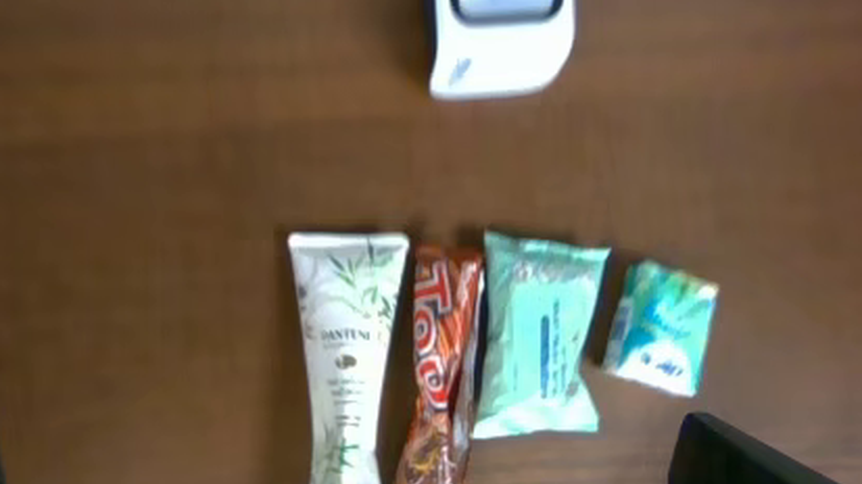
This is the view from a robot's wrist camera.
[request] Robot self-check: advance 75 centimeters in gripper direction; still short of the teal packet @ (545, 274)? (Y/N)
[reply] N
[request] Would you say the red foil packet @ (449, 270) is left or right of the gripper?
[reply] right
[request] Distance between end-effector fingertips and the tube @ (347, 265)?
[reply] 34.6 centimeters
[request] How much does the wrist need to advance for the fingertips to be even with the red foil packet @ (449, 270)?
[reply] 30.5 centimeters
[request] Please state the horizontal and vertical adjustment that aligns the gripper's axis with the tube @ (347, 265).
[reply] right 0.2 centimeters, down 15.0 centimeters
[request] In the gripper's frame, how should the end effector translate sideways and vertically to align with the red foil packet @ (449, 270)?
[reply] right 6.7 centimeters, down 14.9 centimeters
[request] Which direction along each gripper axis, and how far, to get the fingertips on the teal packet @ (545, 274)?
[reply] right 13.0 centimeters, down 15.2 centimeters, forward 30.6 centimeters
